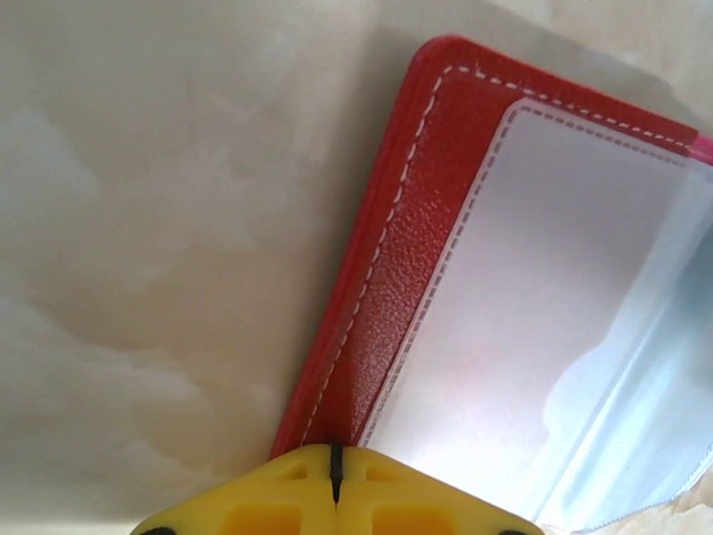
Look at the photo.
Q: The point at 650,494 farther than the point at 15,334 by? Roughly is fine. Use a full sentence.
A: With the point at 15,334 set to zero depth, the point at 650,494 sits at 4 inches.
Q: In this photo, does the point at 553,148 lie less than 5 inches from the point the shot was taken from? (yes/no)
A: yes
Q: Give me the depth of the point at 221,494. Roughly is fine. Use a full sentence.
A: Looking through the camera, the point at 221,494 is about 3 inches away.
